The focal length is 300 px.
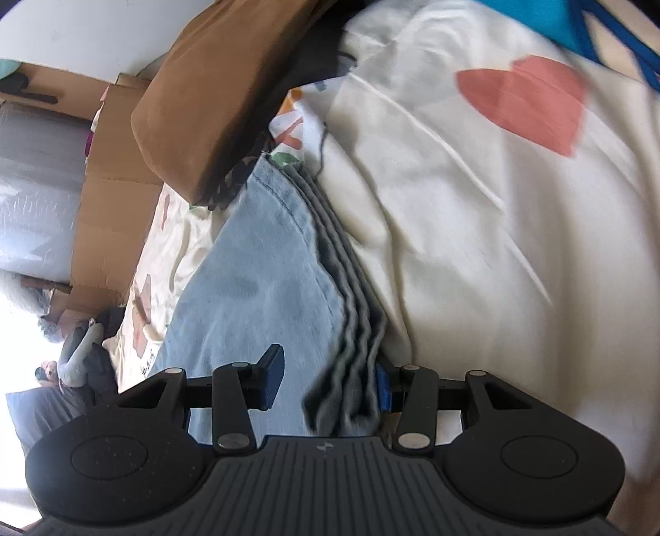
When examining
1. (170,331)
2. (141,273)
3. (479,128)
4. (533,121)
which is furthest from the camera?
(141,273)

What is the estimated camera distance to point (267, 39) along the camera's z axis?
0.185 m

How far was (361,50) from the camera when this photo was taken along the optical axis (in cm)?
18.3

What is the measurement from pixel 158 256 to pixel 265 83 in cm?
41.6

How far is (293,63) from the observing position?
20.0 centimetres

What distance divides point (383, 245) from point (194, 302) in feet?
0.733

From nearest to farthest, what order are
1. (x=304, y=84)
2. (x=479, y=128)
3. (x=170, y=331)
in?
(x=479, y=128), (x=304, y=84), (x=170, y=331)

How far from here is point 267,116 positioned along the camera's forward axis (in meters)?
0.229

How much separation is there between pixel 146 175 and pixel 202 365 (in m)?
0.513

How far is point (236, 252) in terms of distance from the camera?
0.796 ft

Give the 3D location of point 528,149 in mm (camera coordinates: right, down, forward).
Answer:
(87, -53, 101)

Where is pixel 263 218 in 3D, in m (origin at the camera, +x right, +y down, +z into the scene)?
(-0.045, -0.041, 0.219)

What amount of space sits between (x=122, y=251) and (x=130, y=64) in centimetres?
54.8

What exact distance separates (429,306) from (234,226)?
0.572 ft

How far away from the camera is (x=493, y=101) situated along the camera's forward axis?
0.376ft

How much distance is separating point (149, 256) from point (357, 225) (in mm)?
573

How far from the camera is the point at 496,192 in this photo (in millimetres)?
113

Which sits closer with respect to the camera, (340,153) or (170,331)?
(340,153)

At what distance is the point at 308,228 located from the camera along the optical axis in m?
0.183

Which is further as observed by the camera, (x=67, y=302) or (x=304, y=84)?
(x=67, y=302)

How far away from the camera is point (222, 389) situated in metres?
0.077

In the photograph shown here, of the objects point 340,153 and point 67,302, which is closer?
point 340,153

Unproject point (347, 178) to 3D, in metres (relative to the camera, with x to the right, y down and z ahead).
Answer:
(0.014, -0.057, 0.176)
